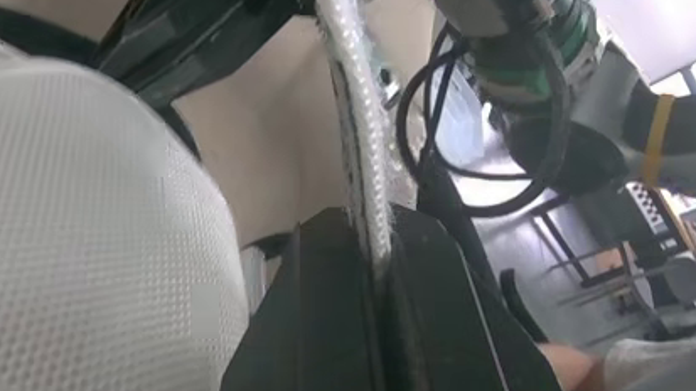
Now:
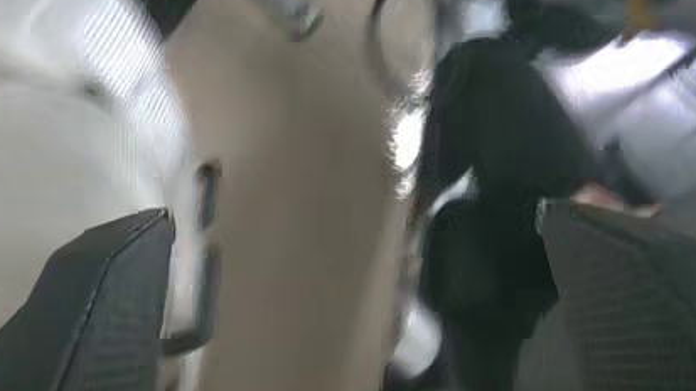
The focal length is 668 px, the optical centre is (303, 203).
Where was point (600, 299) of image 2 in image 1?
on the gripper
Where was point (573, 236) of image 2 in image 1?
on the gripper
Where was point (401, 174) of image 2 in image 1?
hidden
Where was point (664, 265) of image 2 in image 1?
on the gripper
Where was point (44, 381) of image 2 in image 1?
on the gripper
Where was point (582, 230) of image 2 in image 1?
on the gripper
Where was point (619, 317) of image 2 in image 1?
on the gripper
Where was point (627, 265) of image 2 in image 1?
on the gripper
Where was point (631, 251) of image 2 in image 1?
on the gripper
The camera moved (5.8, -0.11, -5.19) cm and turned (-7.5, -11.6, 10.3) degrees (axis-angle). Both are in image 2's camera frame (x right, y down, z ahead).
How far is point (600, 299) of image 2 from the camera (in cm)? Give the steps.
Match in image 1: it moves with the camera, so can't triangulate
Depth ~ 8.8 cm
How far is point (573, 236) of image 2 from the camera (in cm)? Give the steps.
Match in image 1: it moves with the camera, so can't triangulate
Depth ~ 9.7 cm
